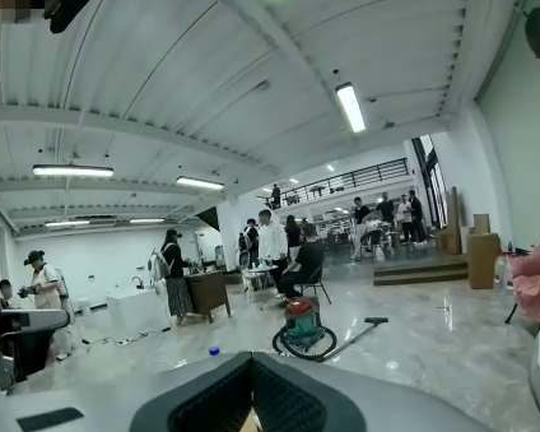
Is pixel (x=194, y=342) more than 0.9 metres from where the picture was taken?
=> yes
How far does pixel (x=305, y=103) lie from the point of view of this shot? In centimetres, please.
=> ~265.2 centimetres
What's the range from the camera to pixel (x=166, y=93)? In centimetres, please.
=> ~188.9 centimetres
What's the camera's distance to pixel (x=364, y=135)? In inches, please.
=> ~144.5 inches
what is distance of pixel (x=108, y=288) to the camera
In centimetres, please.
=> ~421.9 centimetres
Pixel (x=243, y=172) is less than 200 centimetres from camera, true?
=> no
